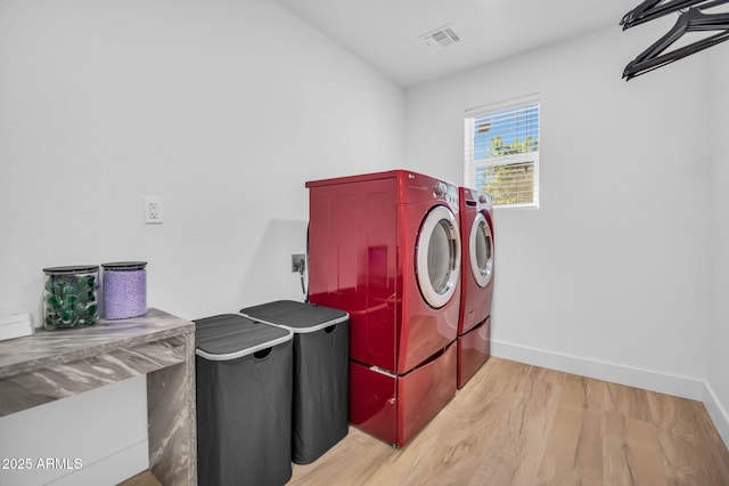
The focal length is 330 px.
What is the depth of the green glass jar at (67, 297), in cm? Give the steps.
Edges: (70, 265), (70, 328)
Actual size: about 21.7 cm
Apparent size = 328 - 265 = 63 px
Distance = focal length * actual size / apparent size = 330 * 21.7 / 63 = 113.7 cm
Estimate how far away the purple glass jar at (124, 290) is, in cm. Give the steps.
Edges: (124, 261), (124, 319)
Actual size: about 22.1 cm
Apparent size = 319 - 261 = 58 px
Distance = focal length * actual size / apparent size = 330 * 22.1 / 58 = 125.7 cm
